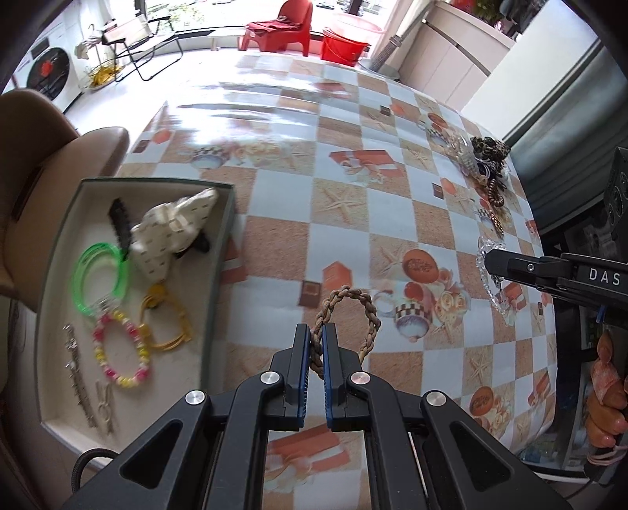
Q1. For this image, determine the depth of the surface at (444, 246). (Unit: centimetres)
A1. Around 28.9 centimetres.

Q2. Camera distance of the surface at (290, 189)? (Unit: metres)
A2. Roughly 0.264 metres.

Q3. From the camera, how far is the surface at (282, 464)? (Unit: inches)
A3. 6.7 inches.

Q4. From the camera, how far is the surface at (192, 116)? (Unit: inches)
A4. It's about 10.7 inches away.

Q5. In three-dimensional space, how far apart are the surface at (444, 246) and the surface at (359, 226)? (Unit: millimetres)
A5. About 124 millimetres.

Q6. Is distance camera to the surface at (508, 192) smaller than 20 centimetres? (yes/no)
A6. no

